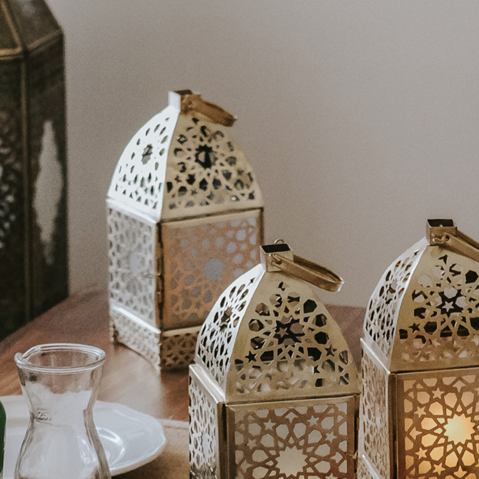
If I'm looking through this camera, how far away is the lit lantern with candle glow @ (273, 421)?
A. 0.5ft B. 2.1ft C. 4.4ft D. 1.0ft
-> C
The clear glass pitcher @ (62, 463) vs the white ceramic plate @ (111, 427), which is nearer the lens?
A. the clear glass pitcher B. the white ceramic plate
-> A
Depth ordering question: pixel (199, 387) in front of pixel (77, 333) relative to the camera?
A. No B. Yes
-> B
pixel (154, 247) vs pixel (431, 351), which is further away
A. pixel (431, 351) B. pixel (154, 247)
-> B
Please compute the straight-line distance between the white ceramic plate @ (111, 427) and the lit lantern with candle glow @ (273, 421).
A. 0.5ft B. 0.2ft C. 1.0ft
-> C
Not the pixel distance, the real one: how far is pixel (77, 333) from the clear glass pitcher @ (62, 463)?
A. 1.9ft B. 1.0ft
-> A
